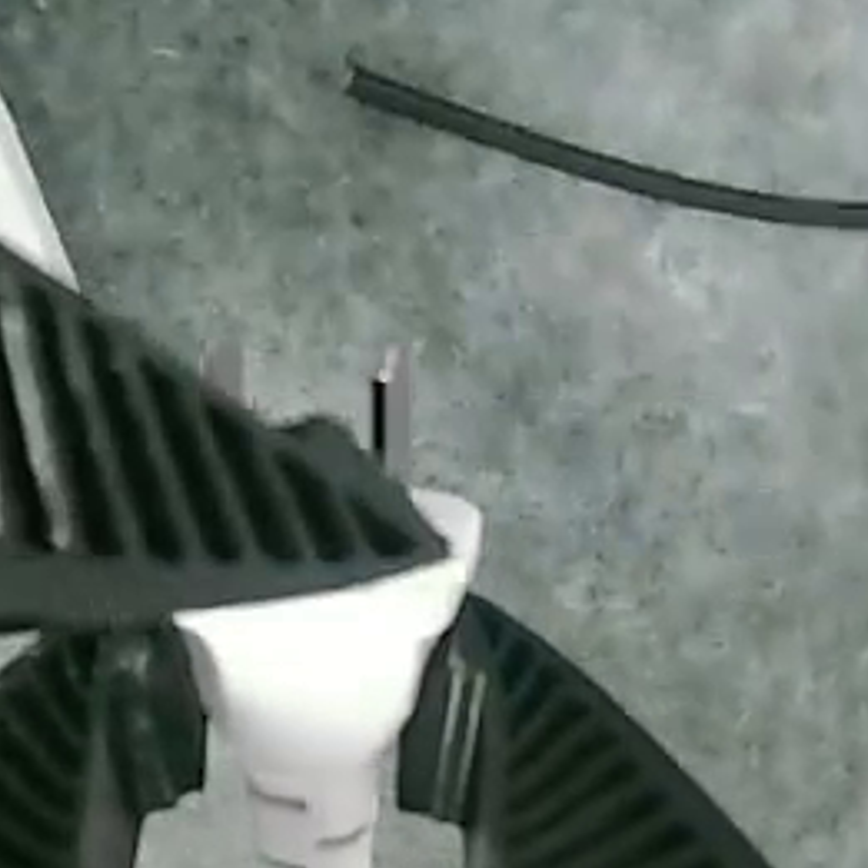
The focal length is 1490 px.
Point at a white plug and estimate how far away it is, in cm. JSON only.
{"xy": [310, 680], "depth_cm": 11.4}
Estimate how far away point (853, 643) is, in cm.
21.2
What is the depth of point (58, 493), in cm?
6.9
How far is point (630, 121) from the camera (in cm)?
18.6
